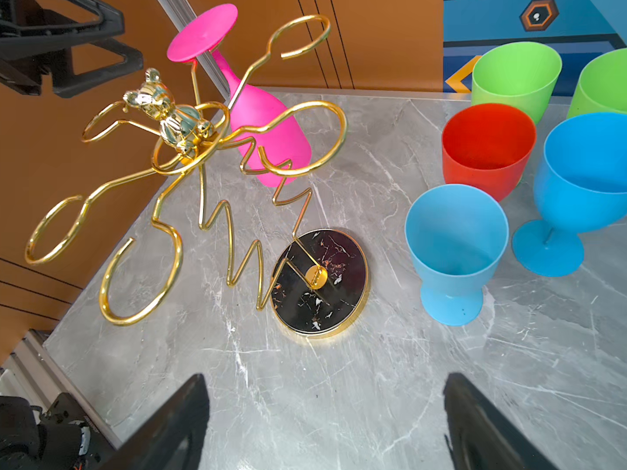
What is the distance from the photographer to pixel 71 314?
0.63 meters

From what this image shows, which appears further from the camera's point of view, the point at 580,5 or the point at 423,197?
the point at 580,5

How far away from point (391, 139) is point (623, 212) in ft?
1.18

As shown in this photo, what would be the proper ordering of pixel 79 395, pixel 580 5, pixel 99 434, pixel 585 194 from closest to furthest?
pixel 585 194, pixel 580 5, pixel 99 434, pixel 79 395

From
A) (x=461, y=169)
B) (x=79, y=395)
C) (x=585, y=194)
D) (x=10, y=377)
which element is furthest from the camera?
(x=10, y=377)

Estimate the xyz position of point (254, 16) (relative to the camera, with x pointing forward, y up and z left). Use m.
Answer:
(0.643, 0.461, 0.131)

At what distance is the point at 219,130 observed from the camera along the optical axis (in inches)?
8.79

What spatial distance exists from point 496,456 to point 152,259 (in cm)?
66.5

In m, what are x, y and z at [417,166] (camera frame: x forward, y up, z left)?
(0.489, 0.111, -0.178)

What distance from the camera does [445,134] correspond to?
0.30 m

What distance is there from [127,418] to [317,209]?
42.2 centimetres

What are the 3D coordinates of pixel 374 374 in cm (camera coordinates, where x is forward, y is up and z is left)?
(37.2, -16.2, -7.7)

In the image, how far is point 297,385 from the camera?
40.0 centimetres

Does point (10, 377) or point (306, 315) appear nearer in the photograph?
point (306, 315)

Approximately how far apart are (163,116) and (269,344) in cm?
33.3

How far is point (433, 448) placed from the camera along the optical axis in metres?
0.32

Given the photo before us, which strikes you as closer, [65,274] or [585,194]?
[585,194]

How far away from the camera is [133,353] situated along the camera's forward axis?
0.53 meters

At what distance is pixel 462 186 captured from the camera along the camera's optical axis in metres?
0.26

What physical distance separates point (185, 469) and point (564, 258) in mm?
434

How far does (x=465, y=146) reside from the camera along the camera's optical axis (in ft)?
1.07

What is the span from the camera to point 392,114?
56.6 cm

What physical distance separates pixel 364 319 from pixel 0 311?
0.71 meters
